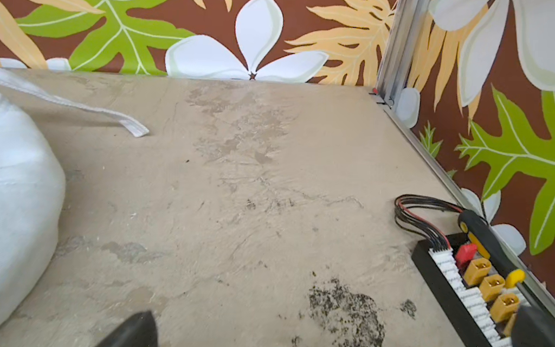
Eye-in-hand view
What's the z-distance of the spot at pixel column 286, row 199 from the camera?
12.9 inches
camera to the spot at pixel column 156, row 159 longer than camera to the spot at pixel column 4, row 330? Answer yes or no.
Yes
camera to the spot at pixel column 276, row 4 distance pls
19.1 inches
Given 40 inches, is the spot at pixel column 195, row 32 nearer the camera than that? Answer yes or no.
Yes
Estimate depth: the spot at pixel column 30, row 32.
18.1 inches
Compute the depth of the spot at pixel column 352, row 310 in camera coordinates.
10.0 inches
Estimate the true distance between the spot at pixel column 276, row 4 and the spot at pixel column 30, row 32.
11.5 inches
